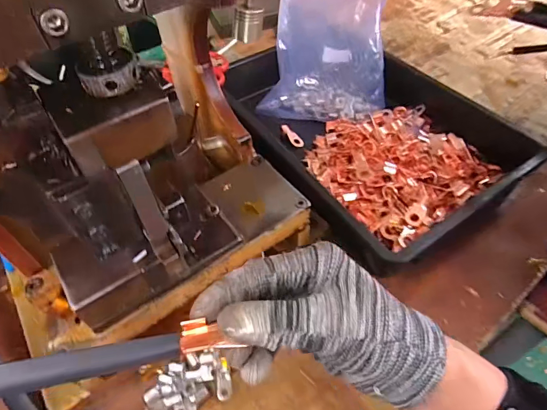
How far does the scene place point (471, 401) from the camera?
8.20 inches

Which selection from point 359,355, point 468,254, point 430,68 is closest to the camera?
point 359,355

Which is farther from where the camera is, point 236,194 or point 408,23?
point 408,23

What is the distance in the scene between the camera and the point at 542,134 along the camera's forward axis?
1.677ft

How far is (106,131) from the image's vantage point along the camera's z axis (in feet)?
0.606

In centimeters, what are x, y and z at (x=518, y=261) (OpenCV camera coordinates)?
(25.3, 5.8, 40.3)

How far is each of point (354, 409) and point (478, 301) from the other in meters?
0.161

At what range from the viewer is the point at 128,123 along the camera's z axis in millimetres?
189

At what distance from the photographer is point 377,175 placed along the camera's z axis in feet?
1.416

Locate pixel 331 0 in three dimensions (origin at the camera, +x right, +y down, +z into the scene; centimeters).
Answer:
(7.9, -28.3, 51.8)

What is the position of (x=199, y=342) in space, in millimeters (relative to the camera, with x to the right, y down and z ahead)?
(-39, 72, 202)

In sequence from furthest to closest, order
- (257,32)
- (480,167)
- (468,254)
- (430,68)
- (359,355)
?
(430,68) → (480,167) → (468,254) → (257,32) → (359,355)

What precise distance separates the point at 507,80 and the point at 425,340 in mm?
533

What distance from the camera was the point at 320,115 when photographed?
0.535m

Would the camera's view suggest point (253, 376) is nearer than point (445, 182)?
Yes

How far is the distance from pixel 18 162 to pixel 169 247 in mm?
116

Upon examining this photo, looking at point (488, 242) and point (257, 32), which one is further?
point (488, 242)

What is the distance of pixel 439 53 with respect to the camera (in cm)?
63.3

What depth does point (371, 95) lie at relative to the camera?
1.713ft

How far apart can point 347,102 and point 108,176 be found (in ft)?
1.328

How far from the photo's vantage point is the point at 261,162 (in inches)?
15.25

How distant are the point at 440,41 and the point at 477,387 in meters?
0.614
